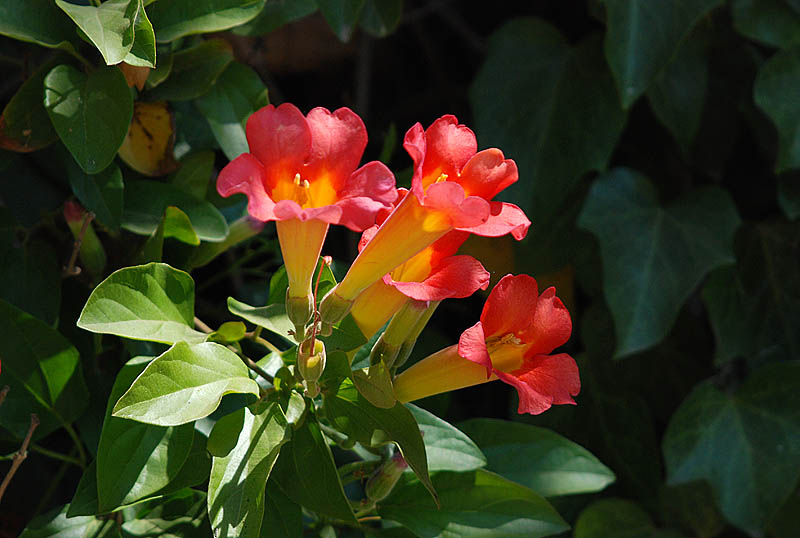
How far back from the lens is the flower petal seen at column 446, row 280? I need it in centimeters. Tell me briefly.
32.0 centimetres.
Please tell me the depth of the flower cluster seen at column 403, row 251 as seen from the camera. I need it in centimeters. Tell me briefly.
Around 31.6 centimetres.
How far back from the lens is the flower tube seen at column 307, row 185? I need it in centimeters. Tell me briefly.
Roughly 32.2 centimetres.
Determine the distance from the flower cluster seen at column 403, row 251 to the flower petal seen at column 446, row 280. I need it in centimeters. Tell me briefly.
Best guess: 1.5 centimetres.
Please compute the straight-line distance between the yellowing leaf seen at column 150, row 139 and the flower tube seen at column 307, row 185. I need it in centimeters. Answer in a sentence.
It's about 10.7 centimetres.
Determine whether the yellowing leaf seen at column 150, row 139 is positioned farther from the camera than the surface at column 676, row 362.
No.
